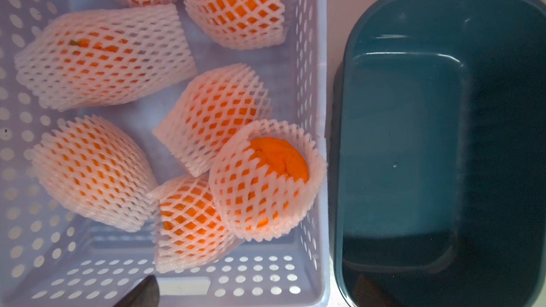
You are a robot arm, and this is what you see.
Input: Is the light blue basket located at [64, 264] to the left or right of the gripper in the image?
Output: left
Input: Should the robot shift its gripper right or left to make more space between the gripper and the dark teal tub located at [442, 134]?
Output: left
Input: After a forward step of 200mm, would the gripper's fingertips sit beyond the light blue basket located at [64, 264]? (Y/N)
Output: Y
